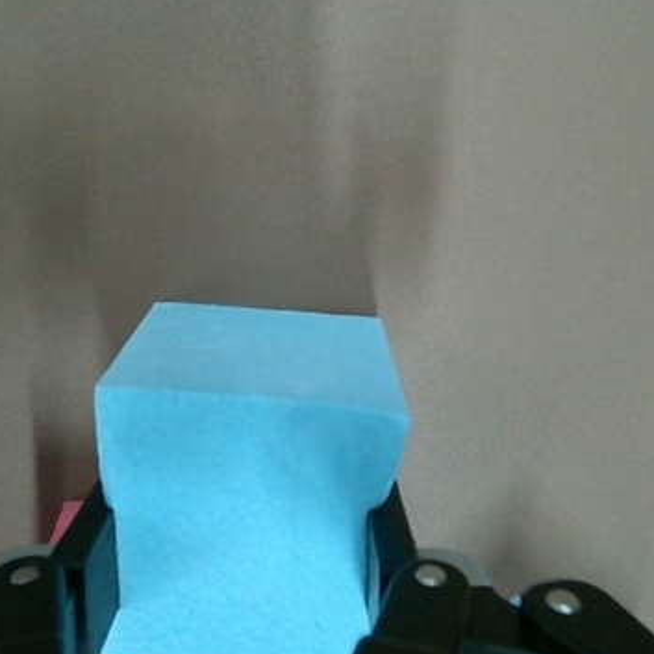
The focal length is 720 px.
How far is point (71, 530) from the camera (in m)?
0.133
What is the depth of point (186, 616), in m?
0.145
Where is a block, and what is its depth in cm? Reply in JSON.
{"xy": [254, 425], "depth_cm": 13.2}
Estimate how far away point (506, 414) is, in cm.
20.3
